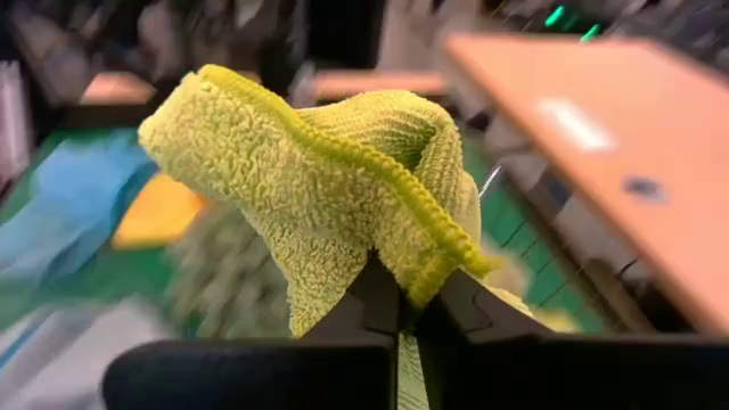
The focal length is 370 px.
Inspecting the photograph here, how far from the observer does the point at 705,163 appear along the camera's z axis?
70.2 cm

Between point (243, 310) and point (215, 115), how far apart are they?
244 millimetres

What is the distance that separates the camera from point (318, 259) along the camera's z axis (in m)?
0.11

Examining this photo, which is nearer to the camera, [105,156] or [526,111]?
[105,156]

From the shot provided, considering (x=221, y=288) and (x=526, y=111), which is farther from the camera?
(x=526, y=111)

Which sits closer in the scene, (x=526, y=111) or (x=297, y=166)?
(x=297, y=166)

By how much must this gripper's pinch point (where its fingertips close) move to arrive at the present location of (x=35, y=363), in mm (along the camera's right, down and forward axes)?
(-263, 102, 173)

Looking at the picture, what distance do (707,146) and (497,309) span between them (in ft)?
3.19

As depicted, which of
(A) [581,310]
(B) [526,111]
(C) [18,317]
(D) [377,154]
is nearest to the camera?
(D) [377,154]

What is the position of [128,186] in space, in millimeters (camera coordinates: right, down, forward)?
(-305, -27, 476)

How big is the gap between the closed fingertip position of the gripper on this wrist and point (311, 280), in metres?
0.03

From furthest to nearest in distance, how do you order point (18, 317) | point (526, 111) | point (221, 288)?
1. point (526, 111)
2. point (18, 317)
3. point (221, 288)

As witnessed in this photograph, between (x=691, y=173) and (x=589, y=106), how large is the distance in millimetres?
238

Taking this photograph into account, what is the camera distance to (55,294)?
39.1 centimetres

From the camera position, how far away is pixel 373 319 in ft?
0.21

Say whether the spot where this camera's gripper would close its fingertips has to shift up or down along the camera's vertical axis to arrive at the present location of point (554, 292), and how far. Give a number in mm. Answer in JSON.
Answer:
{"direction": "down", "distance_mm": 88}

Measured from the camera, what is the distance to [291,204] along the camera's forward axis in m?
0.10

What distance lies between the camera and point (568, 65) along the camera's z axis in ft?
3.18

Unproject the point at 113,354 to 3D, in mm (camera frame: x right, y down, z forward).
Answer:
(-187, 110, 273)

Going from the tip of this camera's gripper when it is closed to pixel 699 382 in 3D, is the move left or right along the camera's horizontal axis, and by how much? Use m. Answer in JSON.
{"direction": "right", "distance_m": 0.022}

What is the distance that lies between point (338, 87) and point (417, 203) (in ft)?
2.24

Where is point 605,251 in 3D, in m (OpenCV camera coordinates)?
(0.341, 0.063, 0.519)

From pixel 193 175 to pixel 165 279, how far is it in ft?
1.19

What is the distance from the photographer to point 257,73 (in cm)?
62.4

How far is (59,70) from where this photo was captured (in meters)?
0.58

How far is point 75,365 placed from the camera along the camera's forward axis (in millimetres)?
276

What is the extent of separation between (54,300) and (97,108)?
1.226 ft
